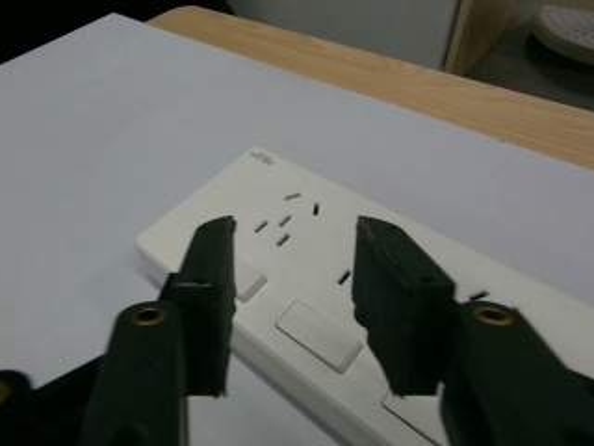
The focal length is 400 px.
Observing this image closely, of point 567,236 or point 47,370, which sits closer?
point 47,370

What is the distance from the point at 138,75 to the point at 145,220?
17.4cm

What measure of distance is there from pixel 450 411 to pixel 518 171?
202 millimetres

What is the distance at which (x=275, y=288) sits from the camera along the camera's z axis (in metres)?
0.159

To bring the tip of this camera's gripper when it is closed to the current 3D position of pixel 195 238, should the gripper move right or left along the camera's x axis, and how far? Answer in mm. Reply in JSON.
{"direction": "left", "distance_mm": 21}

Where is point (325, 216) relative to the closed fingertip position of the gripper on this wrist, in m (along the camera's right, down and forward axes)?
(0.014, -0.009, 0.071)

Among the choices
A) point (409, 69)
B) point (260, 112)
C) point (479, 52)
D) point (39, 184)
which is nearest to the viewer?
point (39, 184)

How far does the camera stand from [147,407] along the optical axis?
0.161 ft

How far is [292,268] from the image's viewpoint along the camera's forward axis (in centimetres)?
16.5

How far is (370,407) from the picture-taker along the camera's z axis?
0.424ft

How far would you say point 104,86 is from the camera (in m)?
0.320

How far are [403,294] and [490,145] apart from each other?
21.1 centimetres

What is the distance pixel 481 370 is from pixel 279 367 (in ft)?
0.308

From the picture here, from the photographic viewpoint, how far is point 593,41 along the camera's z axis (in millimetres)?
1405

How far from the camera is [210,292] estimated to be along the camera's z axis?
0.070 metres

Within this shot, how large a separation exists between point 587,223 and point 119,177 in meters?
0.257

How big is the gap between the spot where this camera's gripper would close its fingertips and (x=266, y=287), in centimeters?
5.1

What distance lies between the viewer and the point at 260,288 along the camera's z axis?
0.159 meters

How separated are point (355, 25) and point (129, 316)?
57.78 inches

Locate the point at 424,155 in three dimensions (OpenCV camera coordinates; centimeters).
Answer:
(7.5, -4.1, 24.9)

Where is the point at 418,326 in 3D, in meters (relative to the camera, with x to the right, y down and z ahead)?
(0.021, 0.018, 0.074)

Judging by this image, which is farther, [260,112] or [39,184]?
[260,112]

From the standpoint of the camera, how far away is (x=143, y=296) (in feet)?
0.610

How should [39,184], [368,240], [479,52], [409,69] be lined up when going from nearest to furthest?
[368,240] < [39,184] < [409,69] < [479,52]

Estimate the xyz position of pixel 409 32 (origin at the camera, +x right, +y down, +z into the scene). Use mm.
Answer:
(347, -594, 1290)

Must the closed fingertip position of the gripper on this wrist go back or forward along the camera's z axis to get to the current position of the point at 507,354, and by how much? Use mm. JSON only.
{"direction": "back", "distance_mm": 50}

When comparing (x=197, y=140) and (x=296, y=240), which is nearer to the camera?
(x=296, y=240)
